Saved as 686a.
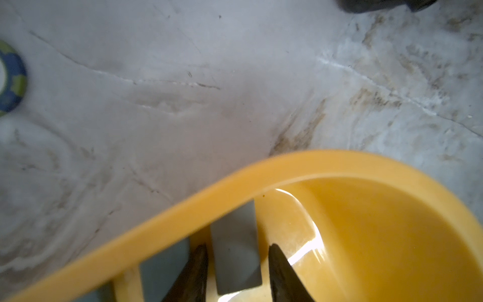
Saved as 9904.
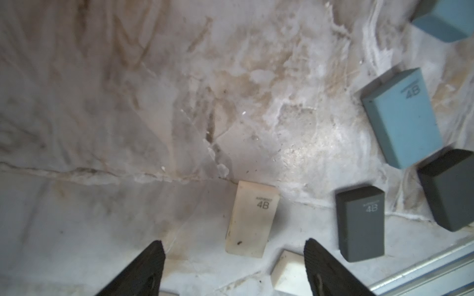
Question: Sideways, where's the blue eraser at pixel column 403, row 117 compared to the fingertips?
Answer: right 86 mm

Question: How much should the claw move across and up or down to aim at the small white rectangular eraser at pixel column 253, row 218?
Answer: right 11 mm, then up 9 mm

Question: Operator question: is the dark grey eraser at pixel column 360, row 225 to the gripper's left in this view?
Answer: no

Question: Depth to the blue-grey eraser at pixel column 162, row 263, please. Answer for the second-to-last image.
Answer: about 85 mm

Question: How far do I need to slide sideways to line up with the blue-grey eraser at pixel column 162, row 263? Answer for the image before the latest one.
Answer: left 39 mm

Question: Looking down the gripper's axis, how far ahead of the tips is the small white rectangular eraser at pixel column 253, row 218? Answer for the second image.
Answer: about 13 mm

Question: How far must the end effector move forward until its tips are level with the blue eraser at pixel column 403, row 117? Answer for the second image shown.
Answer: about 22 mm

